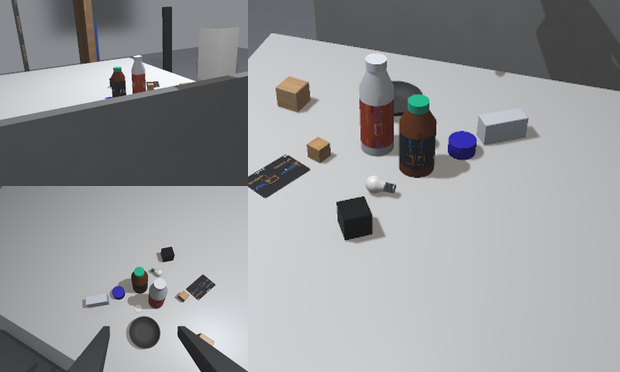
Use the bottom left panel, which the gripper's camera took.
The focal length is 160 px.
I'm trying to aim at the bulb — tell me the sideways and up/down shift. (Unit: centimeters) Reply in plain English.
Go 9.4 cm right and 2.2 cm up.

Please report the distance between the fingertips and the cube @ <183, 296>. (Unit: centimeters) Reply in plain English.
39.6 cm from the fingertips.

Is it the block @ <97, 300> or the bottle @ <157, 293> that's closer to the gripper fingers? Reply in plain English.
closer: the bottle

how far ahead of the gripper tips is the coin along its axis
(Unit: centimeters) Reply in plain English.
About 37.0 cm, forward only.

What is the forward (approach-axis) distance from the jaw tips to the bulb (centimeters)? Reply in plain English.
About 41.2 cm.

